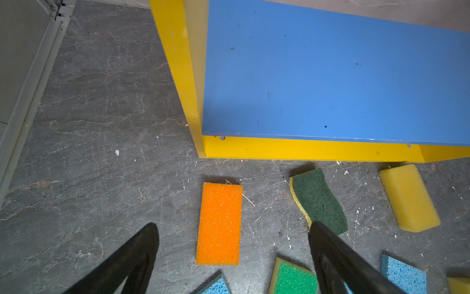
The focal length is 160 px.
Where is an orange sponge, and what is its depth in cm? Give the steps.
Position in the image: (217, 250)
Edges: (199, 223), (240, 225)
Size in pixels = sqrt((240 - 199)^2 + (225 - 223)^2) = 41 px
True size ≈ 6.7 cm
Depth = focal length * true size / size in pixels = 160 * 6.7 / 41 = 26.1 cm
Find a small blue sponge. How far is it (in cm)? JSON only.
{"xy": [405, 276], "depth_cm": 29.1}
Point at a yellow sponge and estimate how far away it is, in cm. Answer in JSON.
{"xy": [415, 212], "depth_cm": 31.3}
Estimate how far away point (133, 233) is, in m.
0.268
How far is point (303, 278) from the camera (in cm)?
26.5
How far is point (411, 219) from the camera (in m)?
0.311
